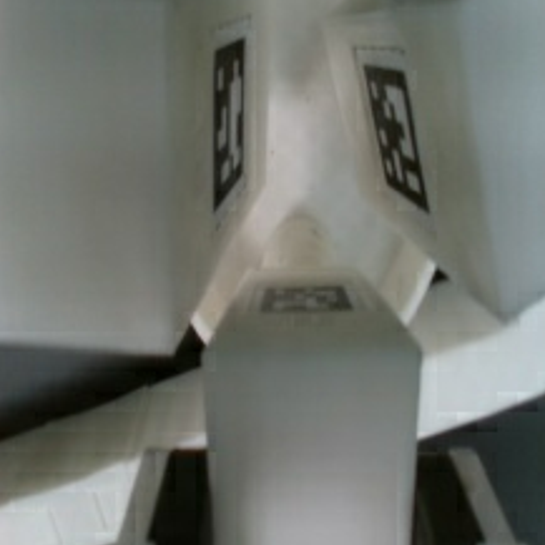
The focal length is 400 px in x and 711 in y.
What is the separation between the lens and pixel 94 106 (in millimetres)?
64

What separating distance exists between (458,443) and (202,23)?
0.168 m

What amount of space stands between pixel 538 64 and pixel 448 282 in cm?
11.2

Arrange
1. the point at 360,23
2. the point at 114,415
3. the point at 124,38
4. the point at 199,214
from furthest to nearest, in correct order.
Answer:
the point at 114,415
the point at 360,23
the point at 199,214
the point at 124,38

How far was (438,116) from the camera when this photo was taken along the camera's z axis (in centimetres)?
8.3

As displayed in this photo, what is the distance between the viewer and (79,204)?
0.067 metres

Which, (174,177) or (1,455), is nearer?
(174,177)

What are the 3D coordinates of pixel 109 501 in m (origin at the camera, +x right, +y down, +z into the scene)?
(-0.066, 0.052, 0.163)

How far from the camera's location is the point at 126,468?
0.521 feet

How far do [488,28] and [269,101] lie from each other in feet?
0.309

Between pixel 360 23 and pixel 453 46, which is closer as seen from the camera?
pixel 453 46

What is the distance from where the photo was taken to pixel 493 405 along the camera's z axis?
0.149 m

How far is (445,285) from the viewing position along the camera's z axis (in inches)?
6.58

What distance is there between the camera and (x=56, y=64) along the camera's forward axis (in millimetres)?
62

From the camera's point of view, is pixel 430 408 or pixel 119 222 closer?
pixel 119 222

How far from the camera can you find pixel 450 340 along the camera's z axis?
0.146 metres

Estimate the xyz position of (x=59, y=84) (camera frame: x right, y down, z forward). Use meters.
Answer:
(-0.033, -0.016, 0.062)

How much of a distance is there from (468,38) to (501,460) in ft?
0.543

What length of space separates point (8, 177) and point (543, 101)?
87 mm

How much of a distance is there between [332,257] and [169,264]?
0.336 feet

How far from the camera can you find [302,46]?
0.478 ft

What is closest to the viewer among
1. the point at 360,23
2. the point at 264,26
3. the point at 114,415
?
the point at 360,23

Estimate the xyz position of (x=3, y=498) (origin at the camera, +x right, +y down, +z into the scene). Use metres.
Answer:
(-0.113, 0.053, 0.169)
